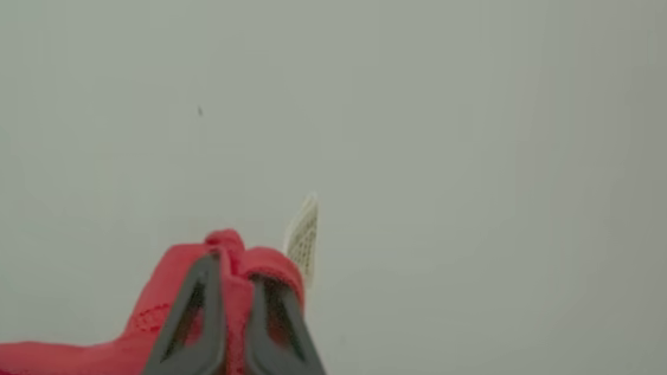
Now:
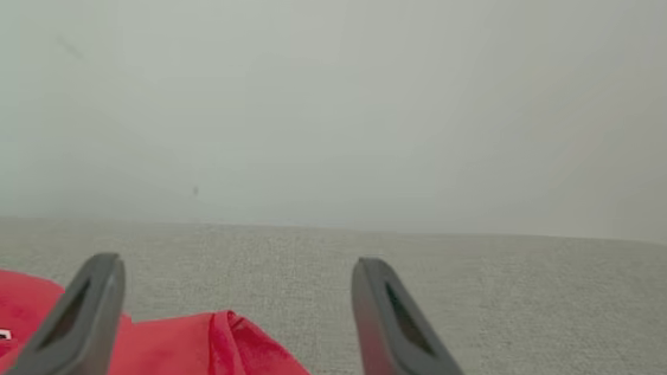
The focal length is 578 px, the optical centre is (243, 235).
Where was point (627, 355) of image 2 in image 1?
out of view
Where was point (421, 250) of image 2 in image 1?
out of view
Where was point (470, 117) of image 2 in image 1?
out of view
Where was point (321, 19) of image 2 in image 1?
[570, 292]
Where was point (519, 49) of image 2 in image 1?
out of view
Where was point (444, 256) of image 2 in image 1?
out of view
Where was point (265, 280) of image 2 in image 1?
out of view
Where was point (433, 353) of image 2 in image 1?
on the gripper
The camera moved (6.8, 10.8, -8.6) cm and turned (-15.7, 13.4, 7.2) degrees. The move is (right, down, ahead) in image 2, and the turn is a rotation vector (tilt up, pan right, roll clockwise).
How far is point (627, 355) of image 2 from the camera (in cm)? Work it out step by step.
In image 1: out of view, so can't triangulate
Depth by eye ≈ 31.9 cm
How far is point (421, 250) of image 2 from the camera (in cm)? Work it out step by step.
In image 1: out of view, so can't triangulate
Depth by eye ≈ 42.6 cm
